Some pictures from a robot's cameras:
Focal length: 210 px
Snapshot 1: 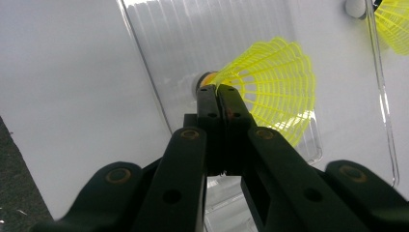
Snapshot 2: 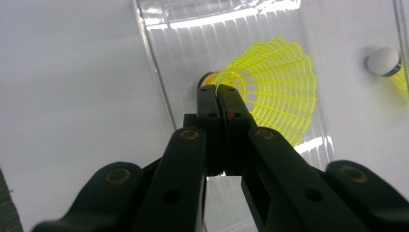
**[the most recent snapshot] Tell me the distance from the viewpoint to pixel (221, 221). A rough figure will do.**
about 186 mm

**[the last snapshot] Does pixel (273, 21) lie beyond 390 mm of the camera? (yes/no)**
no

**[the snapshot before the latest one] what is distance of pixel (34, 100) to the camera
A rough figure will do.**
about 164 mm

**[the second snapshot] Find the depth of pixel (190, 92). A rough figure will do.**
about 174 mm

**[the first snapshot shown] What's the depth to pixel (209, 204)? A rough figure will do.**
about 212 mm

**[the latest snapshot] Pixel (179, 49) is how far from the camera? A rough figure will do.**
about 171 mm

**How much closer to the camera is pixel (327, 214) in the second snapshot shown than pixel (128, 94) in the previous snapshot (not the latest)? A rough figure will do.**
133 mm

